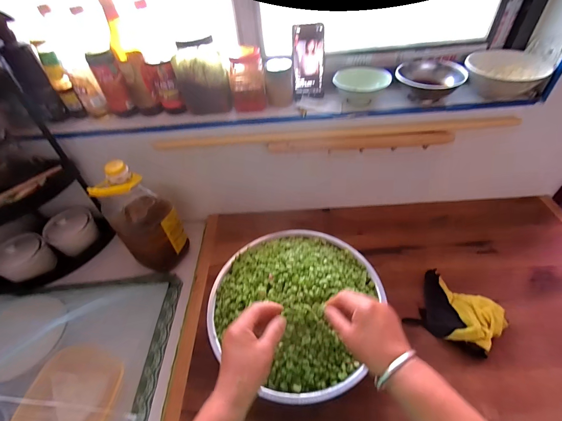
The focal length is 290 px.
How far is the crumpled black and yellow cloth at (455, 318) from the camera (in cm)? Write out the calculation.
Edge pixels: (423, 283), (508, 325)
True size parallel to the image plane: about 20.2 cm
Size in pixels = sqrt((508 - 423)^2 + (325 - 283)^2) = 95 px
Distance from the camera = focal length * true size / size in pixels = 290 * 20.2 / 95 = 61.7 cm
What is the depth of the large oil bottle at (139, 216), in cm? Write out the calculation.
Edge pixels: (103, 168), (178, 263)
True size parallel to the image plane: about 30.3 cm
Size in pixels = sqrt((178 - 103)^2 + (263 - 168)^2) = 121 px
Distance from the camera = focal length * true size / size in pixels = 290 * 30.3 / 121 = 72.6 cm
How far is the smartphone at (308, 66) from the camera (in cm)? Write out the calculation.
Edge pixels: (308, 23), (308, 96)
True size parallel to the image plane: about 17.4 cm
Size in pixels = 96 - 23 = 73 px
Distance from the camera = focal length * true size / size in pixels = 290 * 17.4 / 73 = 69.1 cm
